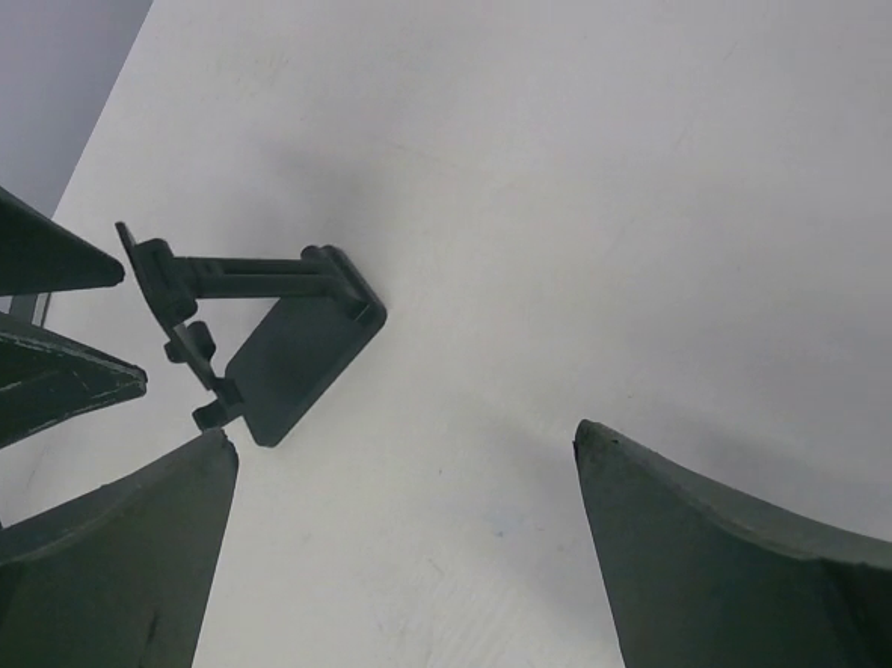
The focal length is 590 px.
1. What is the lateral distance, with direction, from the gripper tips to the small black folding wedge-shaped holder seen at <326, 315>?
Should be 4.8 centimetres left.
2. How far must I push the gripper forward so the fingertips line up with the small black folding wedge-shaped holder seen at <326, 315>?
It's 16.1 centimetres.
